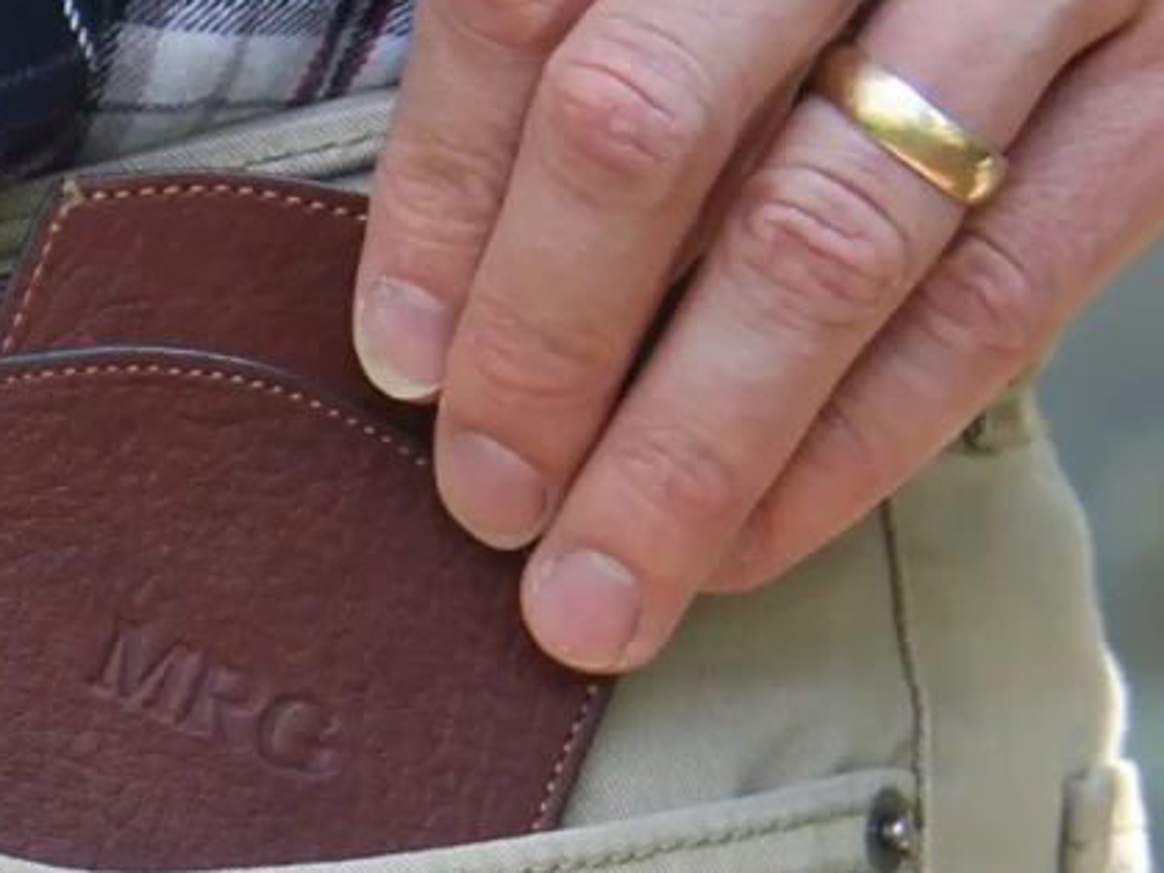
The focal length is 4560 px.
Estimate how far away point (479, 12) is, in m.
0.485
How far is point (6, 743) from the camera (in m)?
0.488
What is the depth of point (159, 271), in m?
0.493
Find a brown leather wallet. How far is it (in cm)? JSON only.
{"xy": [198, 571], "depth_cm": 49.4}
